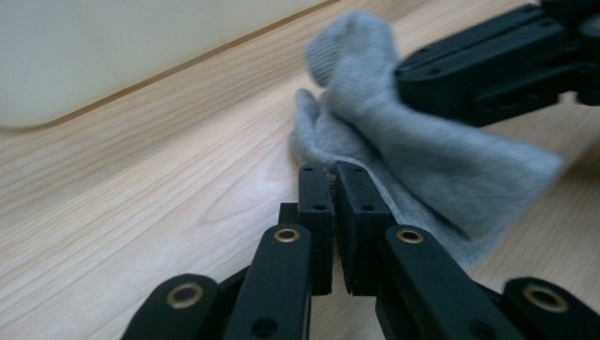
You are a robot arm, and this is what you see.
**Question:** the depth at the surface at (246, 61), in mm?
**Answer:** I'd say 170 millimeters.

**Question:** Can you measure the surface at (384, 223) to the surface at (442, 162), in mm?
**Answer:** roughly 28 millimeters

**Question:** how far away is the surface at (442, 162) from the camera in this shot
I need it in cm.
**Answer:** The depth is 8.1 centimeters.

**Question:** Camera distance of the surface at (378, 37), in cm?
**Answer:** Roughly 9.7 centimeters from the viewpoint.

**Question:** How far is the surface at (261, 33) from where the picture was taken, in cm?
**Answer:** The camera is 18.3 centimeters from the surface at (261, 33).

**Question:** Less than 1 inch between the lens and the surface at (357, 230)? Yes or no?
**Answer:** No.

